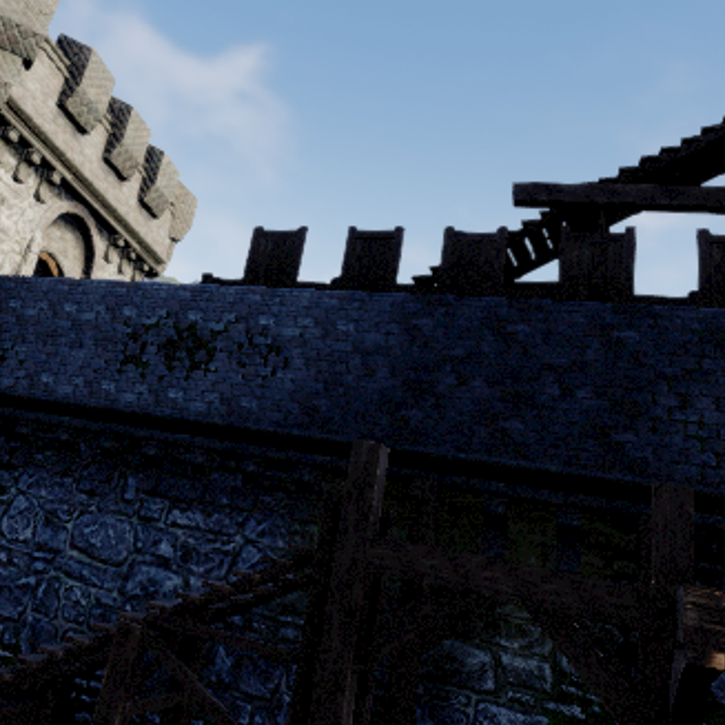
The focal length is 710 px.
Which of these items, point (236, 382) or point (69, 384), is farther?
point (69, 384)

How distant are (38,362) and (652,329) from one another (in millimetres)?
11109

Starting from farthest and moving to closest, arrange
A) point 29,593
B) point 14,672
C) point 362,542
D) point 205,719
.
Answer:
1. point 29,593
2. point 205,719
3. point 14,672
4. point 362,542

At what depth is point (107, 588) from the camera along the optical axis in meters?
12.6

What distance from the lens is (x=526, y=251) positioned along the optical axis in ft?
46.5

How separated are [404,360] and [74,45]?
498 inches

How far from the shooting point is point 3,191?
1580 centimetres

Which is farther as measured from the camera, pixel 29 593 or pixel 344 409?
pixel 29 593

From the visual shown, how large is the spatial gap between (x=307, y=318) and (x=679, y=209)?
6658mm

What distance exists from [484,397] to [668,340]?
2.70m

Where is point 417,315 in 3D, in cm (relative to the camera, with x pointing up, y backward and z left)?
(84, -1182, -87)

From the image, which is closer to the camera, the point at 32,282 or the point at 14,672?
the point at 14,672

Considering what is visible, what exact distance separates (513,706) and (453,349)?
4.86 m

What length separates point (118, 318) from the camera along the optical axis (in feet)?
44.5

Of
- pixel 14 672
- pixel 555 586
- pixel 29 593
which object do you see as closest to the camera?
pixel 555 586

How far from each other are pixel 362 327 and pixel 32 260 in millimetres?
9948

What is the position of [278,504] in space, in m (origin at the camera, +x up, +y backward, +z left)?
(-2.25, -12.16, 1.45)

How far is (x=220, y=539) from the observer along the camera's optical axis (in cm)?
1226

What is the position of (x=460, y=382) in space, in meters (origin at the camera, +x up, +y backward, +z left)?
(-0.22, -11.33, -1.45)

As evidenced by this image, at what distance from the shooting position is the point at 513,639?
1069 centimetres

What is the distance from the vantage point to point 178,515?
1261cm

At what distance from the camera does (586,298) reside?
477 inches

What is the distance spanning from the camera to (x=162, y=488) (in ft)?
42.1
